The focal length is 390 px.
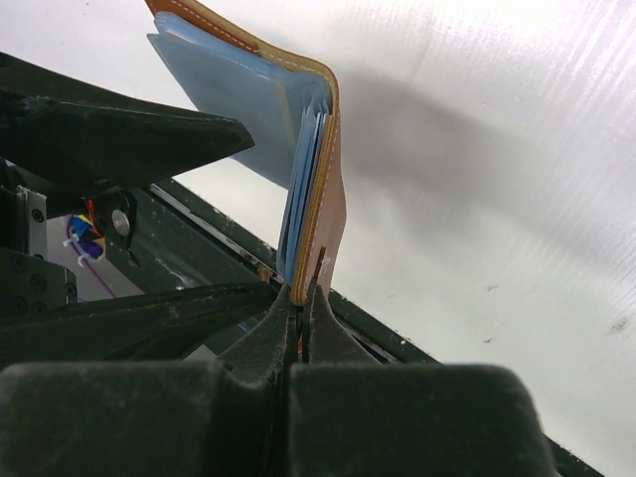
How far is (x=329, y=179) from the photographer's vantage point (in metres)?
0.12

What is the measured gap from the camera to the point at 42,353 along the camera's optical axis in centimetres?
9.2

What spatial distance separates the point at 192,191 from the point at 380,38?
0.21 m

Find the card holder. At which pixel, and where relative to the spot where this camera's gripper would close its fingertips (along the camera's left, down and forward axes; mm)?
(323, 189), offset (-7, -35, -31)

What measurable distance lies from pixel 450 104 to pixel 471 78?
0.053 ft

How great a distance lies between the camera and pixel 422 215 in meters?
0.23

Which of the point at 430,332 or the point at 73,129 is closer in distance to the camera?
the point at 73,129

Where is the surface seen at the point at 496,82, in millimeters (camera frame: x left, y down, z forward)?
(-87, -78, 191)

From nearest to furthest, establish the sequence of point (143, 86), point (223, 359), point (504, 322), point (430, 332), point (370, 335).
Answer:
1. point (223, 359)
2. point (504, 322)
3. point (430, 332)
4. point (370, 335)
5. point (143, 86)

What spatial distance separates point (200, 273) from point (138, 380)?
0.36m

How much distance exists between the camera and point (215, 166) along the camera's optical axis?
0.32 meters

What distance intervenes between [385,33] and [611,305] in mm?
185

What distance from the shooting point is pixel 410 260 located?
0.819ft

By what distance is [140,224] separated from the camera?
1.342ft

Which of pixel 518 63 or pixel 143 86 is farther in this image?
pixel 143 86

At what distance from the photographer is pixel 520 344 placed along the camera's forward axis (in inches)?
8.96

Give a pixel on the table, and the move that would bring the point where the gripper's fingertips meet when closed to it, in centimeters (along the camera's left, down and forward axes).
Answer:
[478, 149], offset (-9.0, -6.8, 5.7)

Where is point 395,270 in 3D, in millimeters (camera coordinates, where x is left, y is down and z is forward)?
(-49, 20, 258)

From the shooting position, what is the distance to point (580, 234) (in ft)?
0.63
